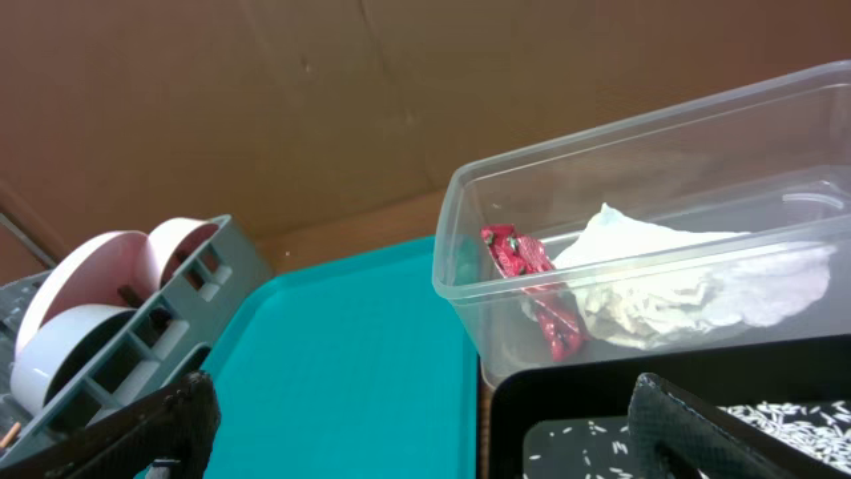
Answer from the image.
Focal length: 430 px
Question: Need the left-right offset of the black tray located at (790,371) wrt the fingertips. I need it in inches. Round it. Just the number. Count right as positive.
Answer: 8

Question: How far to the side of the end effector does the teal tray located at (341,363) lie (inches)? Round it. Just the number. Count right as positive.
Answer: -3

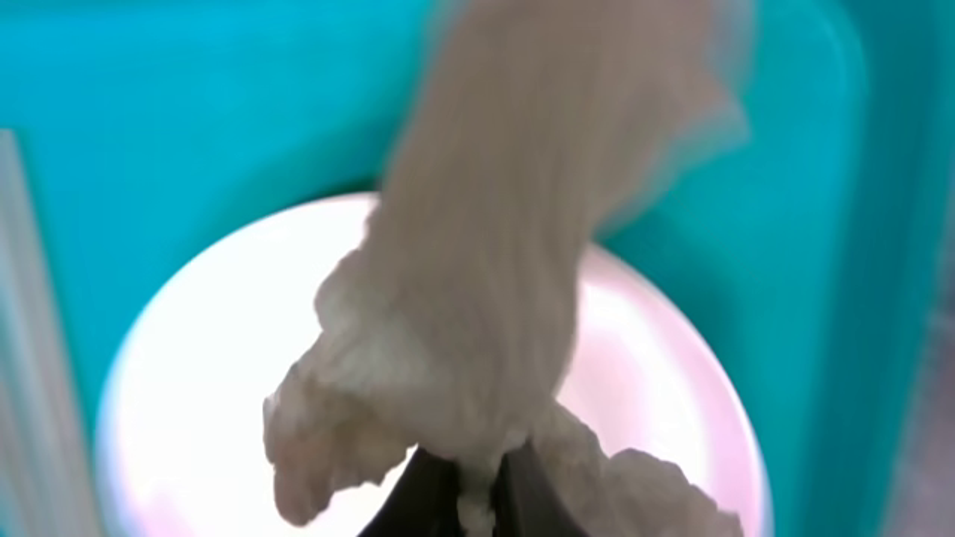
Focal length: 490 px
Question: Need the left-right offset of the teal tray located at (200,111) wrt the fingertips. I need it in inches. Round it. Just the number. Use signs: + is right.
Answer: -3

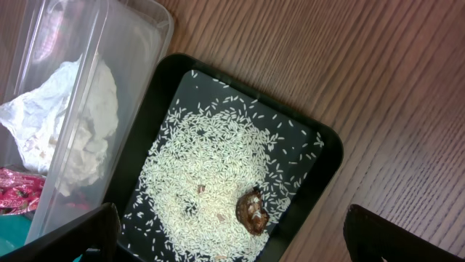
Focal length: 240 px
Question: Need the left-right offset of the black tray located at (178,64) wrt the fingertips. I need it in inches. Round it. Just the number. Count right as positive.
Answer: -2

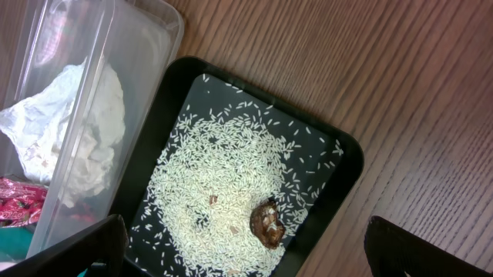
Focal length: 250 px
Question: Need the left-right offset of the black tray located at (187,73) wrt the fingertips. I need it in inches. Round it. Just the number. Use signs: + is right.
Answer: -2

